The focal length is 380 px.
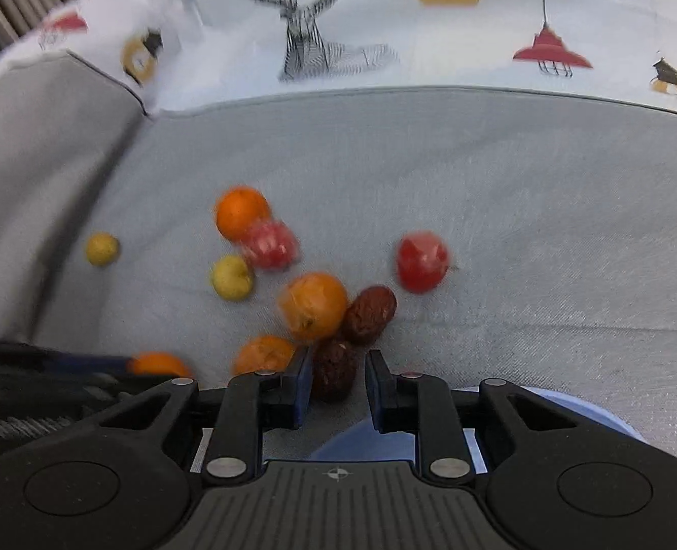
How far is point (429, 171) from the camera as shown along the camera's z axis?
0.244 metres

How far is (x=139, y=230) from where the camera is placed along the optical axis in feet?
0.929

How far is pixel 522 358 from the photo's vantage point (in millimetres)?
172

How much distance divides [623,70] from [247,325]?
0.404 meters

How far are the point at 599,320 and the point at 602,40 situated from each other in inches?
12.04

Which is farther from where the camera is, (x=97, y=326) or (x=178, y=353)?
(x=97, y=326)

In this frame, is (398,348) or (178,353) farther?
(178,353)

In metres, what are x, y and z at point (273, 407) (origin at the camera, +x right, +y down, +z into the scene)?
(-0.016, 0.033, 0.090)

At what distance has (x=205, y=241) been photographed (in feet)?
0.845

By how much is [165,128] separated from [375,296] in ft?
1.018

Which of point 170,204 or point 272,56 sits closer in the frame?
point 170,204

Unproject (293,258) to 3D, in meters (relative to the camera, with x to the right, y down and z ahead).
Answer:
(-0.027, -0.010, 0.229)

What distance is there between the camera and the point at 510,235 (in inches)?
8.14

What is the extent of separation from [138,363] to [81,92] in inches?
11.53

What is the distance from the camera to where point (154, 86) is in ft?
1.217

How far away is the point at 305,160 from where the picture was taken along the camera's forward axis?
0.908 ft

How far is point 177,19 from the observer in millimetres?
373

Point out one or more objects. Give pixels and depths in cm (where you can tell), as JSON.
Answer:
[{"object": "backrest cover", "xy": [484, 25], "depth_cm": 29.6}, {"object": "dark brown wrinkled date", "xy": [334, 367], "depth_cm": 17.4}, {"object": "plate", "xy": [585, 406]}]
